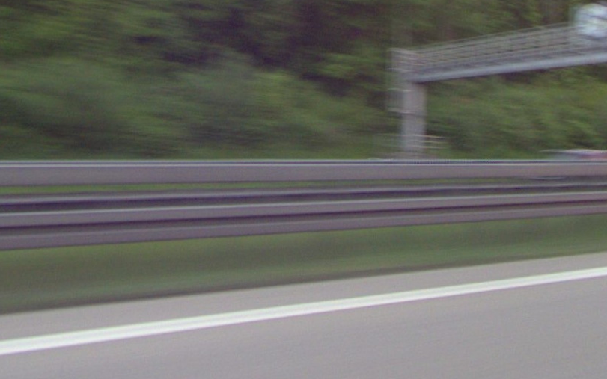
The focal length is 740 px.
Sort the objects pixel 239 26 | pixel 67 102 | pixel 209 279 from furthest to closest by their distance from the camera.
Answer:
pixel 239 26, pixel 67 102, pixel 209 279

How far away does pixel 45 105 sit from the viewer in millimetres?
31283

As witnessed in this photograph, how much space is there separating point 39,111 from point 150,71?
9438 millimetres

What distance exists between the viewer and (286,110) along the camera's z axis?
40183 mm

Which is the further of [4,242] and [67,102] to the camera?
[67,102]

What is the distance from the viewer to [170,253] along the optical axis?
25.1ft

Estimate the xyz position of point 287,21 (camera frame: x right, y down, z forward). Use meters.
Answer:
(-1.04, -10.40, 47.02)

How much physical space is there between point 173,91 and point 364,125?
36.5 ft

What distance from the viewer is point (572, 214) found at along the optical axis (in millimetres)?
12292

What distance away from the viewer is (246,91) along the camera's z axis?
123 ft

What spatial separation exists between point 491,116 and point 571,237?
4153 centimetres

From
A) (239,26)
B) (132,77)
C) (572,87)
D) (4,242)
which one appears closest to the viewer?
(4,242)

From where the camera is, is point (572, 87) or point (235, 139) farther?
point (572, 87)

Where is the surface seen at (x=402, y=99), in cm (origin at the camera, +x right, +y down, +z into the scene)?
(642, -575, 4947)

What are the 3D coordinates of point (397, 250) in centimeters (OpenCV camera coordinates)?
(110, 69, 912)

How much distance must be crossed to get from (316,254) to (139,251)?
6.69ft

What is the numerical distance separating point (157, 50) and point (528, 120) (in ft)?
84.7

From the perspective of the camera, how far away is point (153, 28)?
133ft

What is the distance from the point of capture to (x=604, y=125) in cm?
5812

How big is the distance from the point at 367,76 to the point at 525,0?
3133 cm

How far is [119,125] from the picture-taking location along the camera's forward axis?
33982 mm

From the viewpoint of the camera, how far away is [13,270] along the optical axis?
669 centimetres

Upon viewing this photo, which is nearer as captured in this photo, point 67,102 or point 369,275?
point 369,275
